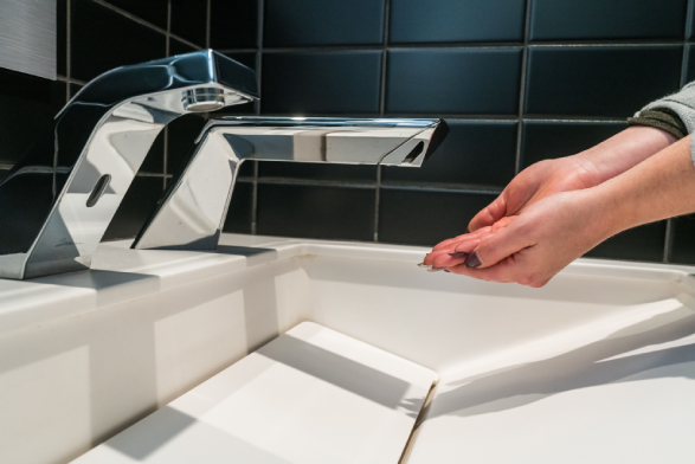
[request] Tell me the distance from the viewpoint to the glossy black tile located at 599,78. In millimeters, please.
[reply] 728 millimeters
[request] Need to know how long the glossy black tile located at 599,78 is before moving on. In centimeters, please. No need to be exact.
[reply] 20 centimeters
